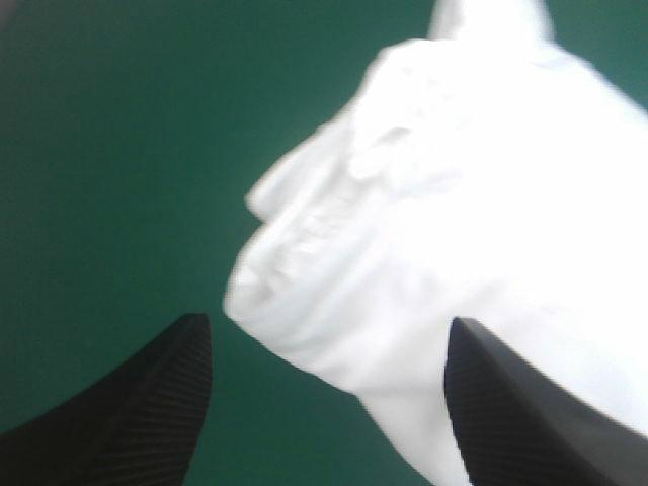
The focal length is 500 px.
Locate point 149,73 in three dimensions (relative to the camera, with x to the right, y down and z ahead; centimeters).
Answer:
(-13.7, -11.6, 39.8)

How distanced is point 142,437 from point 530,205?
0.657ft

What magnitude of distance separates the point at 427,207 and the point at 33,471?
0.714 feet

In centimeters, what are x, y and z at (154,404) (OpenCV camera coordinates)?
(-2.9, 3.2, 8.7)

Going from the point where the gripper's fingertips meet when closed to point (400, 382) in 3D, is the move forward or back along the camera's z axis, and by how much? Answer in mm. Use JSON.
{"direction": "forward", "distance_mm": 127}

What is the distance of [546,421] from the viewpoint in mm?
77

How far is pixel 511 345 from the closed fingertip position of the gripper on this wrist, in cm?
13.6

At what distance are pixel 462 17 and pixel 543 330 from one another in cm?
16.2

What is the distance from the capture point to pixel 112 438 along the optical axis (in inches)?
2.75

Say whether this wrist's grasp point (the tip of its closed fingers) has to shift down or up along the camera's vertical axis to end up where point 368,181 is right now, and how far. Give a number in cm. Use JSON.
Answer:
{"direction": "up", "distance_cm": 5.3}

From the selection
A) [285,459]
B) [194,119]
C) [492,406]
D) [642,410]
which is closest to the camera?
[492,406]

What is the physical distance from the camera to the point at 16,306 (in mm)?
433

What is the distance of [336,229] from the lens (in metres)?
0.272

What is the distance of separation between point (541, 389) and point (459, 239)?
0.532ft

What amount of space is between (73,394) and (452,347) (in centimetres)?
35.8

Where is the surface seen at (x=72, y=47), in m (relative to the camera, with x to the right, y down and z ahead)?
(-0.228, -0.158, 0.461)

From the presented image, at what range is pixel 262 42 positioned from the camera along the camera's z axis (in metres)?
0.342

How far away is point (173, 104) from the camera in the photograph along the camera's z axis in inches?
14.84

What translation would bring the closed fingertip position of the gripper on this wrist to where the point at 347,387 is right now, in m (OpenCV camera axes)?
(0.012, 0.056, 0.143)

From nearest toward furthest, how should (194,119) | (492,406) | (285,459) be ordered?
(492,406) < (285,459) < (194,119)

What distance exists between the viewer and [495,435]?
0.092 meters

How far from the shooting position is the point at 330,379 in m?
0.271

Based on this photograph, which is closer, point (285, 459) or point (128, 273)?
point (285, 459)

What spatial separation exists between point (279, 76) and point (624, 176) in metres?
0.207

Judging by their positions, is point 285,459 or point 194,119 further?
point 194,119

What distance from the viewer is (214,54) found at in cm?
36.5

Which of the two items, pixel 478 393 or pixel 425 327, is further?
pixel 425 327
